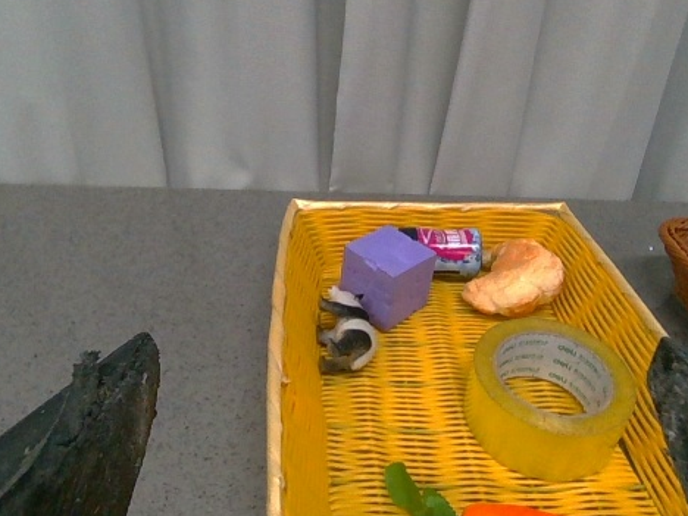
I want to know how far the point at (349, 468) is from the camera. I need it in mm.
390
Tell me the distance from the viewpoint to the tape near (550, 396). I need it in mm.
456
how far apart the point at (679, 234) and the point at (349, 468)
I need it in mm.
404
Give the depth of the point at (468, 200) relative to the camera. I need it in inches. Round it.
28
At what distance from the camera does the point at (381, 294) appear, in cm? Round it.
49
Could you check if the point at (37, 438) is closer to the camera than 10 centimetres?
yes
